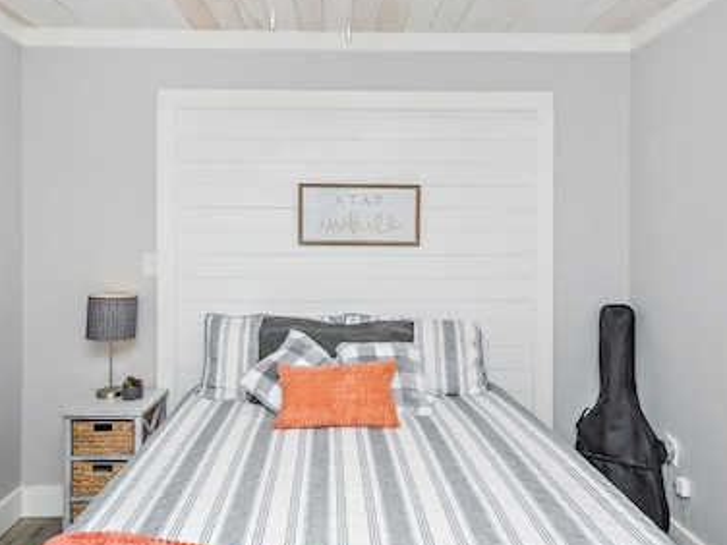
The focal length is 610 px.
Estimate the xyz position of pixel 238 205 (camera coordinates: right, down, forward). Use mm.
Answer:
(-656, -354, 3158)

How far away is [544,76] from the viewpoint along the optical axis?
3.18 m

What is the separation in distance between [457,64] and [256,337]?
1740 millimetres

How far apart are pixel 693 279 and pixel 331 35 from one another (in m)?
2.07

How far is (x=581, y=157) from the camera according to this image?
10.5 feet

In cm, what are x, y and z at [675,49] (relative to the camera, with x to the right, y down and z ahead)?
(142, -102, 275)

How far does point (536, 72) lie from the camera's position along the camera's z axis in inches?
125

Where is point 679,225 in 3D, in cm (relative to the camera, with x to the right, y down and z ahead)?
(143, -22, 278)

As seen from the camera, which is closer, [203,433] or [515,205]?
[203,433]

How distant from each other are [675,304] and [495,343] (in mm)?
877

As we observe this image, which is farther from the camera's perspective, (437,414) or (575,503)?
(437,414)

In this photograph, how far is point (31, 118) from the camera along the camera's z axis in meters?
3.05

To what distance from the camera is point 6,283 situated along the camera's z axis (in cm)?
296

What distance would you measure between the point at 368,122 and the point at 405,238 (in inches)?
25.2

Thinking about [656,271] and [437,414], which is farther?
[656,271]

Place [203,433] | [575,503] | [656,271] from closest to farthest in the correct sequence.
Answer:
[575,503]
[203,433]
[656,271]

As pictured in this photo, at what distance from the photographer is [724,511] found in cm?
251

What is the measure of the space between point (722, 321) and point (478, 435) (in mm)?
1131

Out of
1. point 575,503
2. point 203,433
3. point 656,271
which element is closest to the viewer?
point 575,503

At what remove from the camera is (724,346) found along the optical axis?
2.49 m

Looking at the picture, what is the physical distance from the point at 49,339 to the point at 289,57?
1.92m

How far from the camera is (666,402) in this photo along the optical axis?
2.90 m

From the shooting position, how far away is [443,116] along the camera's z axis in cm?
318
